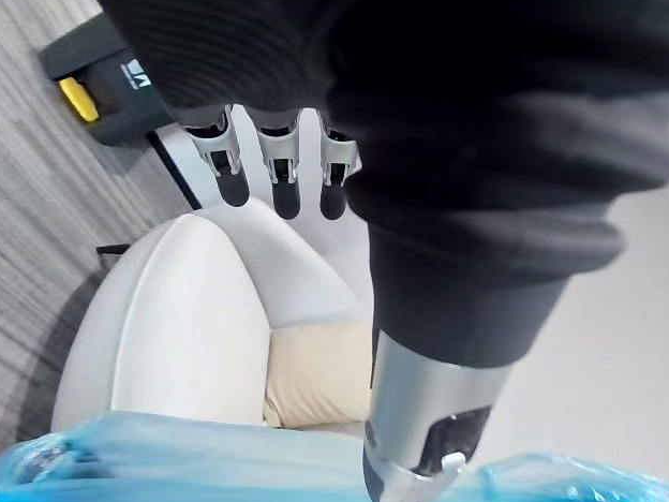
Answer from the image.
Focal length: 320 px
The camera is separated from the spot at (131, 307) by 59.6cm.
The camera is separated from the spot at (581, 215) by 4.7cm.
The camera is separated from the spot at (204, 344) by 57.0cm.
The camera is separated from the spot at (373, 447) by 7.6cm.
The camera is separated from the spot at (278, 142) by 15.7cm.
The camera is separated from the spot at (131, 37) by 6.2cm.
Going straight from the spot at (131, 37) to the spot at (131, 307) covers 64.3cm.
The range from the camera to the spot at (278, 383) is 79.7cm.
